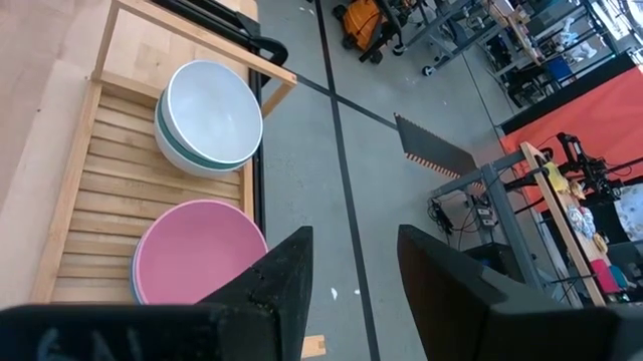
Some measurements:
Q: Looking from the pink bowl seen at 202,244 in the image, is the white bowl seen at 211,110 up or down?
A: up
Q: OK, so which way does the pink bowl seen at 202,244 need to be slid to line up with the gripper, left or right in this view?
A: right
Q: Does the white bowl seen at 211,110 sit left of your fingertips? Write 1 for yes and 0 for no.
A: 1
